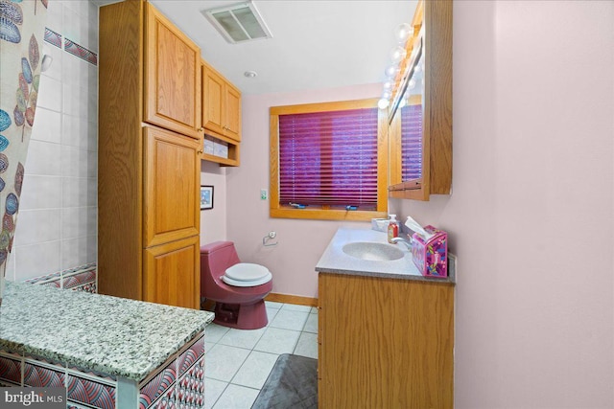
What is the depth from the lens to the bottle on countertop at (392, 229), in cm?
167.8
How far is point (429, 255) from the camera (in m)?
0.98
